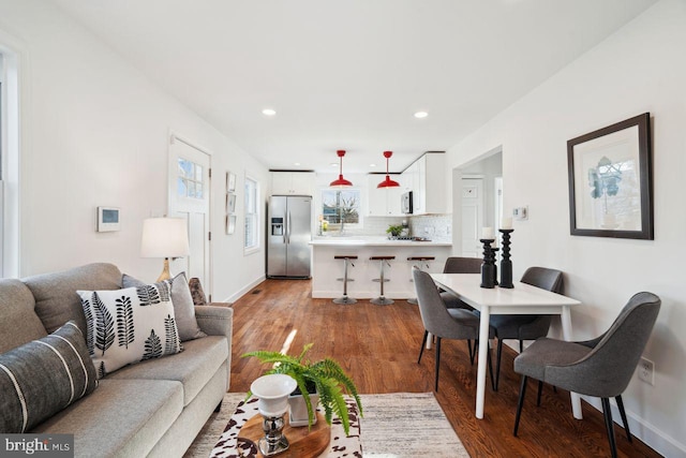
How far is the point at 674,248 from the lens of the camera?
1.63 metres

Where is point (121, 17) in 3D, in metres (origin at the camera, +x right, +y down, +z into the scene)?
(-1.35, -1.28, 1.89)

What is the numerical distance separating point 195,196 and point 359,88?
2190 millimetres

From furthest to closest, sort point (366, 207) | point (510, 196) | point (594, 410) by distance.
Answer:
point (366, 207), point (510, 196), point (594, 410)

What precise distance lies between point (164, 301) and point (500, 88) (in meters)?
3.13

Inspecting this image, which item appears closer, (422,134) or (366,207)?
(422,134)

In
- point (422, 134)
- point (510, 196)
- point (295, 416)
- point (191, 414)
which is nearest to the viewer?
point (295, 416)

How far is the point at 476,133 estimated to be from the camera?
402 centimetres

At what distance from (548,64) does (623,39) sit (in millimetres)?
500

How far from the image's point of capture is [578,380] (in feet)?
5.16

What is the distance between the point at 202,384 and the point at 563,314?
2.21m

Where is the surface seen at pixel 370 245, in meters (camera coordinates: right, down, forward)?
(0.43, 0.26, 4.95)

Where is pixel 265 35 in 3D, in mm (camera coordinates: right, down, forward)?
(-513, -1274, 2053)

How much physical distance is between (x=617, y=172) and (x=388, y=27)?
169 centimetres

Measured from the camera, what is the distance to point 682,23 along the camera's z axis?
5.24 feet

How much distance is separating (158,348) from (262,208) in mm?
5096

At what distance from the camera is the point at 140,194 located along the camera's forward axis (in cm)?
260

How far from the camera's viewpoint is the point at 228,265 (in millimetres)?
4602

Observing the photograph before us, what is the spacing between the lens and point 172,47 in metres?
2.20

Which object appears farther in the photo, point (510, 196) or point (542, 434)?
point (510, 196)

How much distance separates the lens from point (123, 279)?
1929 mm

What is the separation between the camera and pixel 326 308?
4504 millimetres

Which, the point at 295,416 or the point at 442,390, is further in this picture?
the point at 442,390
